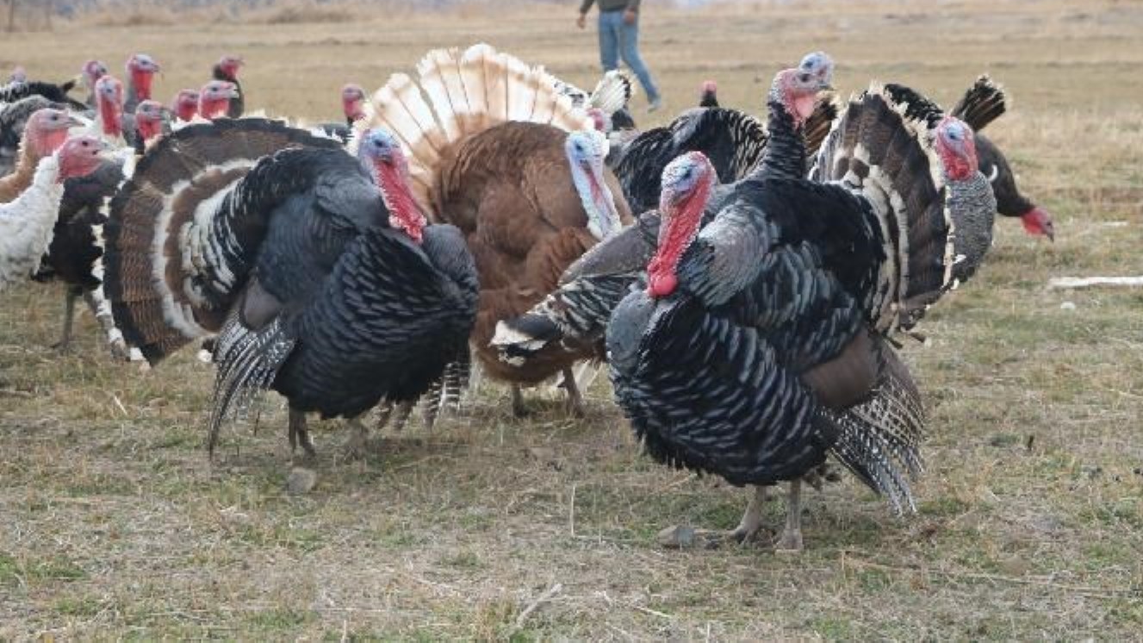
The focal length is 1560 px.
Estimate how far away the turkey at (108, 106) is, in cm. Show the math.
Edge pixels: (109, 74), (113, 145)
Physical span ≈ 37.8 cm
Span in the image = sqrt((113 - 109)^2 + (145 - 74)^2) = 71 px
Distance from the camera = focal length * physical span / span in the image = 1560 * 37.8 / 71 = 830.5 cm
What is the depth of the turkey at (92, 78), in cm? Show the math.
Edge pixels: (103, 62), (85, 103)
Physical span ≈ 32.4 cm
Span in the image = sqrt((103 - 85)^2 + (103 - 62)^2) = 45 px
Distance from the camera = focal length * physical span / span in the image = 1560 * 32.4 / 45 = 1123.2 cm
